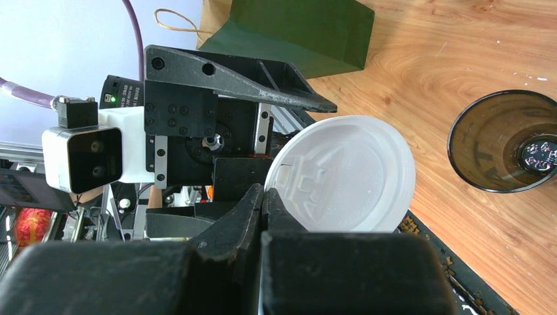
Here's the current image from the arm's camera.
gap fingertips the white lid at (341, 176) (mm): 49
